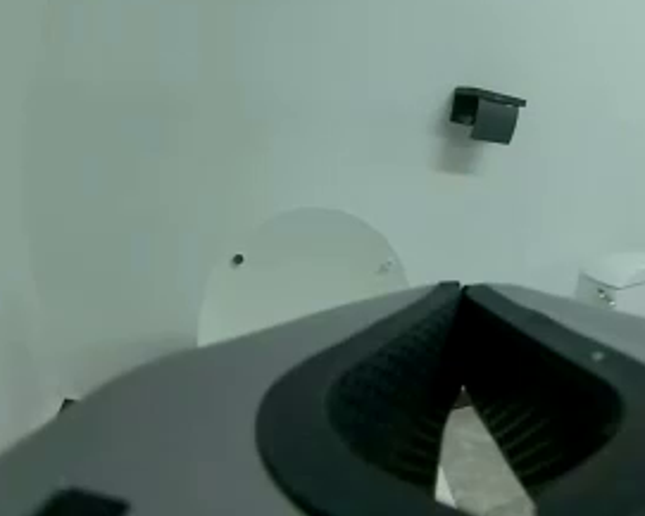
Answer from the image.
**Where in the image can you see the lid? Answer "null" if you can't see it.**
(301, 269)

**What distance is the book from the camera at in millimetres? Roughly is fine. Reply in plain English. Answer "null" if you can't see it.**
null

